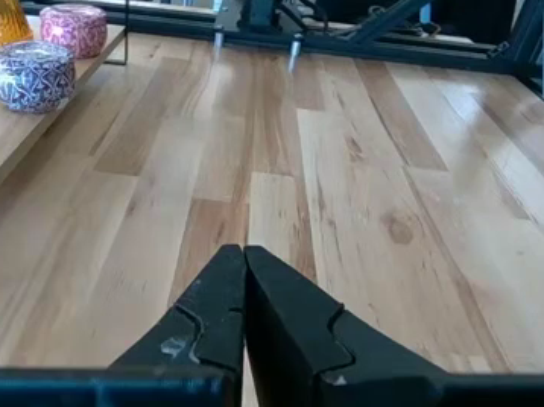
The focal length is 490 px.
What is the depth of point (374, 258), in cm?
32.9
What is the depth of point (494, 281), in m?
0.318
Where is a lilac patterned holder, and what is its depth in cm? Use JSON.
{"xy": [31, 66], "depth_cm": 34.9}
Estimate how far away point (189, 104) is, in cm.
51.7
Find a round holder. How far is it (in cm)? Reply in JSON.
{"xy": [73, 22], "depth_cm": 45.9}
